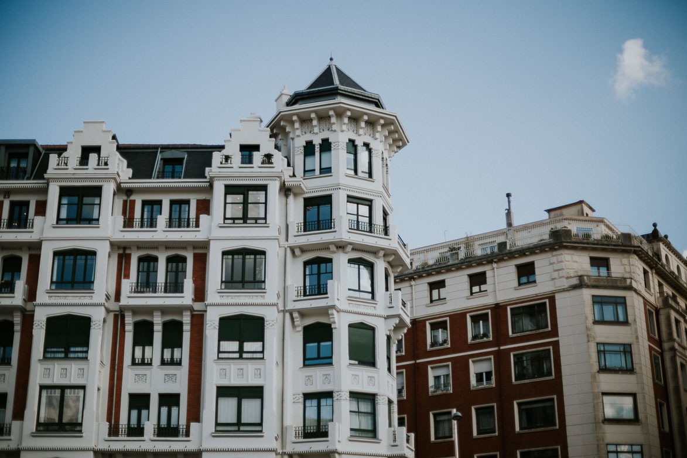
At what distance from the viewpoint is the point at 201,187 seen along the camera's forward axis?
174ft

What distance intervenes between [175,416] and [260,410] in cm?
459

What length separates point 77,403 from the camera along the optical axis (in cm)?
4794

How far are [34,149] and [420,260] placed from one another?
32.6 metres

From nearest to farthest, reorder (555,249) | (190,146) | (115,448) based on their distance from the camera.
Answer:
(115,448), (190,146), (555,249)

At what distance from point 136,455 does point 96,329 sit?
6860 millimetres

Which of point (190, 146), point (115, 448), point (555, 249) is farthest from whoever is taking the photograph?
point (555, 249)

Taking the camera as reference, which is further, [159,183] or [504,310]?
[504,310]

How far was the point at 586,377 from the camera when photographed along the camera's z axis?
63562mm

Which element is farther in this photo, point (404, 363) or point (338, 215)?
point (404, 363)

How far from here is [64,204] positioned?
171 ft

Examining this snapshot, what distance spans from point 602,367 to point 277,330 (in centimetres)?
2536

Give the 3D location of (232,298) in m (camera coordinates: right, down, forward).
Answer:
(-5.91, 3.72, 49.88)

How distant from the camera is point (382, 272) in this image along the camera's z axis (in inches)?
2089

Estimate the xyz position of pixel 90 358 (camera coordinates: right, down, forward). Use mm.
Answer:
(-13097, 6685, 48625)

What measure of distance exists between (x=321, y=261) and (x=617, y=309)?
24.8m

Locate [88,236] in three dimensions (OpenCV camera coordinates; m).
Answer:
(-13.92, 0.43, 51.31)

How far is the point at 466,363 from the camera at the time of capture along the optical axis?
69.4m

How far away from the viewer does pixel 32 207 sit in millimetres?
53438

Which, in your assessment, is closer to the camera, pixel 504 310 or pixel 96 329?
pixel 96 329

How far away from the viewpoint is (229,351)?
161ft

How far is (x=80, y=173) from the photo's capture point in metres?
52.2

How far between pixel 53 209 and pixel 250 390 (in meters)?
15.1
